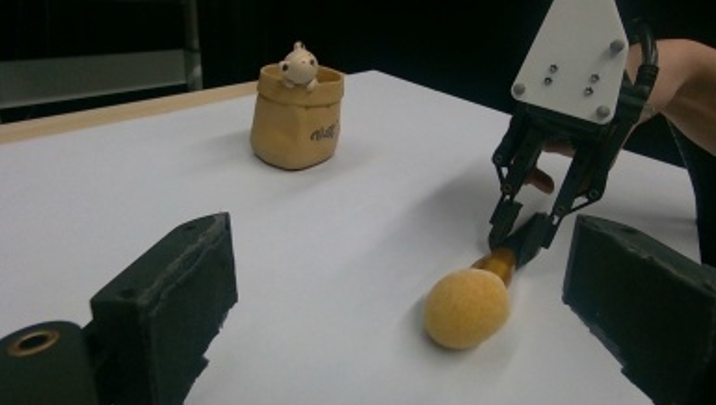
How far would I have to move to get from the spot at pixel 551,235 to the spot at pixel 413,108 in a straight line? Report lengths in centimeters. about 33.4 centimeters
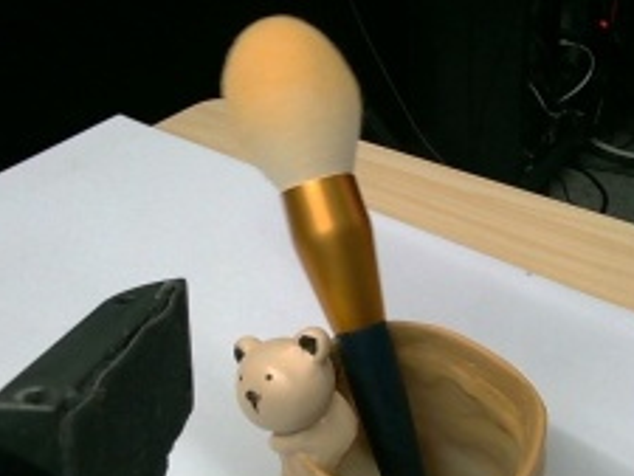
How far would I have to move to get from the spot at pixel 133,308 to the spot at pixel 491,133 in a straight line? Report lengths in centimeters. about 138.8 centimeters
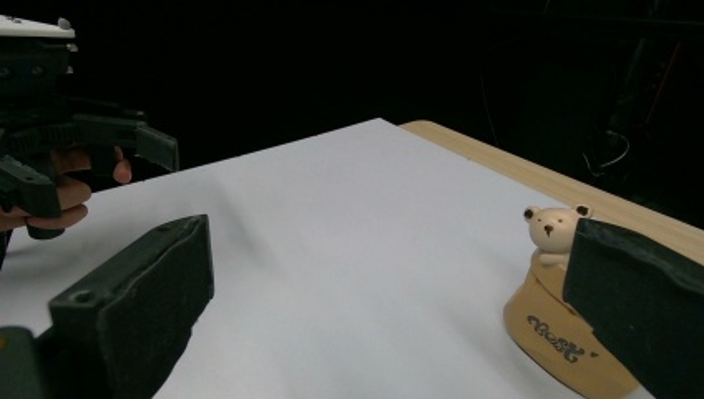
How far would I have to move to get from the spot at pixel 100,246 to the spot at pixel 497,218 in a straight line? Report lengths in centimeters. about 40.0 centimeters
